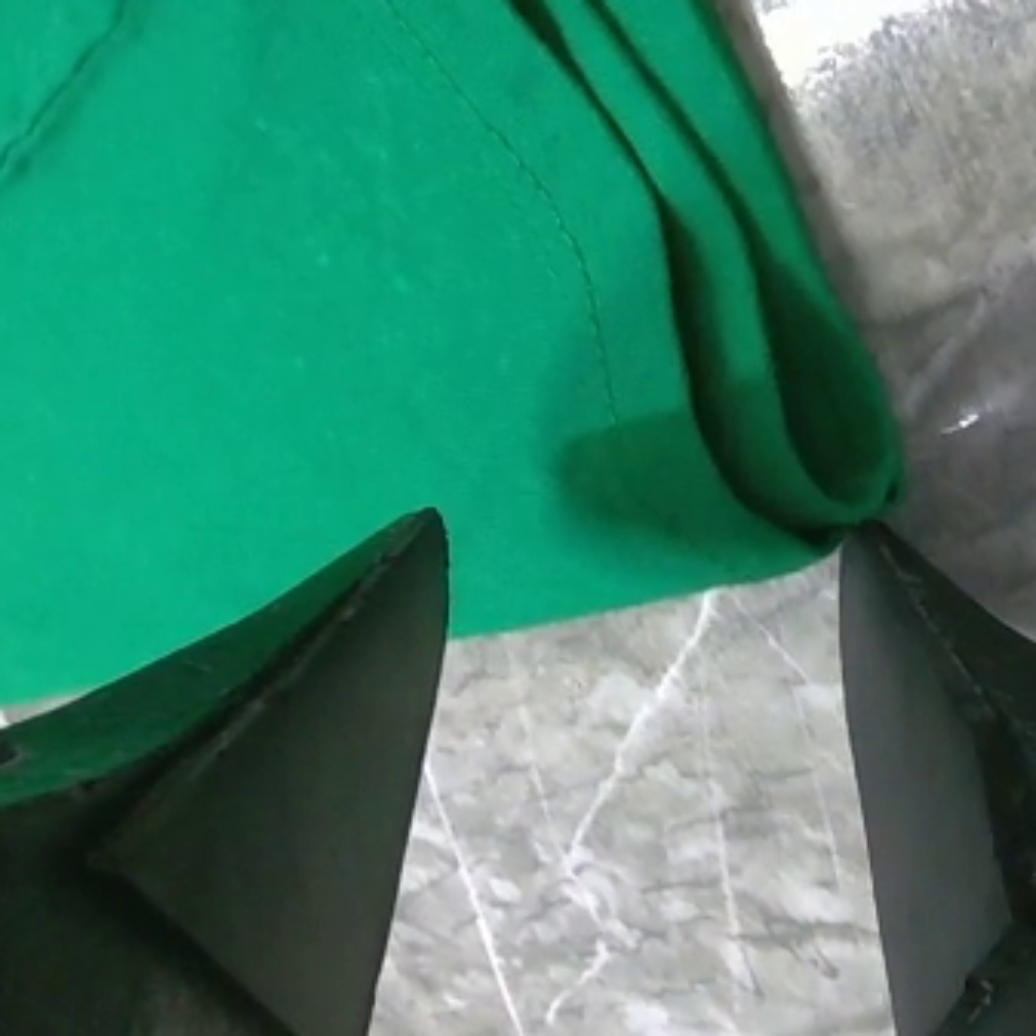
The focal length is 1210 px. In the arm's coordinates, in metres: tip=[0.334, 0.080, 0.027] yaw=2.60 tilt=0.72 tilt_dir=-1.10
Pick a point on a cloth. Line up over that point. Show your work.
Cloth: pixel (222, 155)
Going straight down, the gripper lands at: (679, 515)
Error right in the image ≈ -0.082 m
Error up in the image ≈ 0.032 m
Image right, in the arm's axes = (cos(yaw), sin(yaw)) = (cos(2.60), sin(2.60)) = (-0.857, 0.516)
Image up, in the arm's axes = (-sin(yaw), cos(yaw)) = (-0.516, -0.857)
Move = error right × image right + error up × image up = -0.082 × (-0.857, 0.516) + 0.032 × (-0.516, -0.857) = (0.054, -0.070) m
Target = tip + move = (0.334, 0.080) + (0.054, -0.070) = (0.388, 0.010) m
Distance to move = √(0.054² + (-0.070)²) = 0.088 m
Lined up before the move (within 0.02 m)? 0.088 ≥ 0.02, so no
